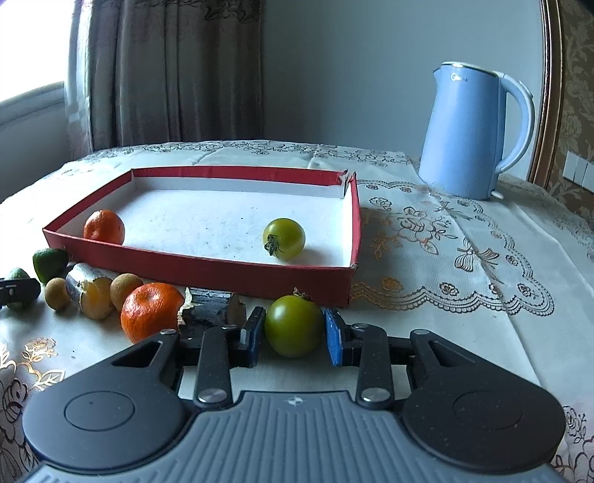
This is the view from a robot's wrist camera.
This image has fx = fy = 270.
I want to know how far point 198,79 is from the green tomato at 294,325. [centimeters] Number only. 110.1
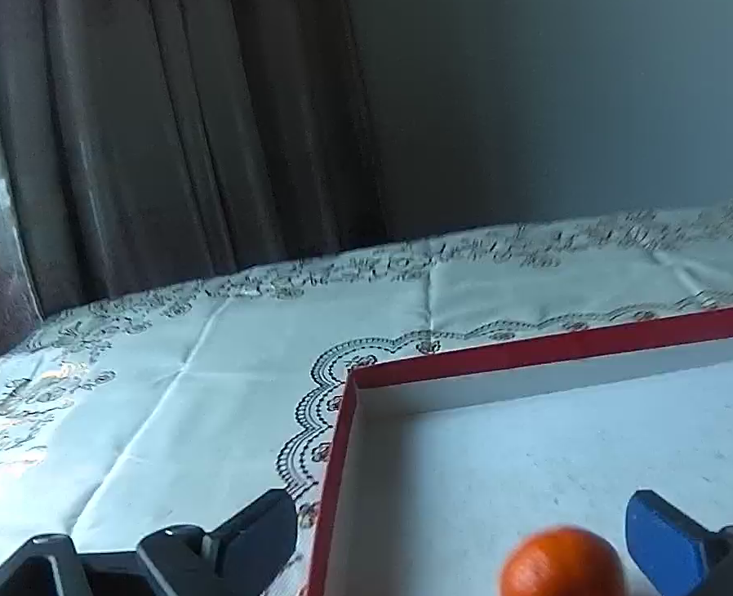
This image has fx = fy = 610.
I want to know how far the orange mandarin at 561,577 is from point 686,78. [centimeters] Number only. 111.1
